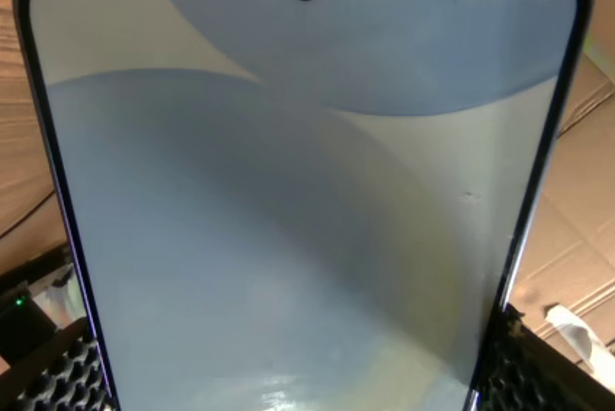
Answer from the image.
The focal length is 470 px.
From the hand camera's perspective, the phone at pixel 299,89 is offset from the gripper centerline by 54 millimetres up.
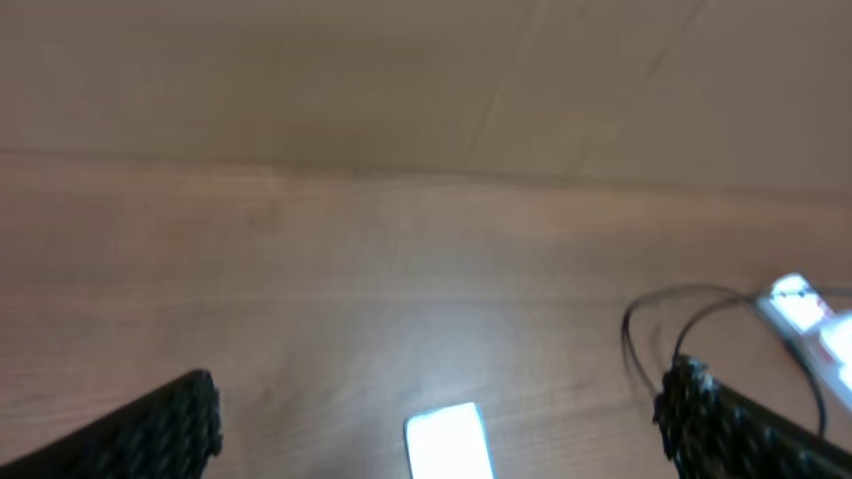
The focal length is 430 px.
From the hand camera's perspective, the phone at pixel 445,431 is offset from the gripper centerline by 277 millimetres down.
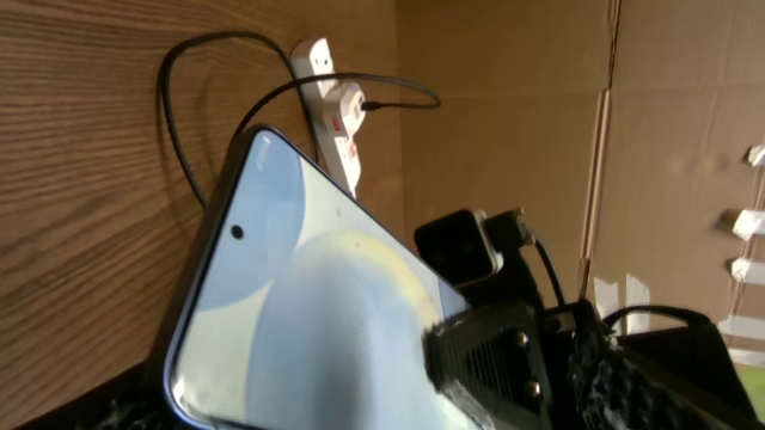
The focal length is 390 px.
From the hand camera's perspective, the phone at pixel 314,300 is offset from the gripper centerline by 9 millimetres up.
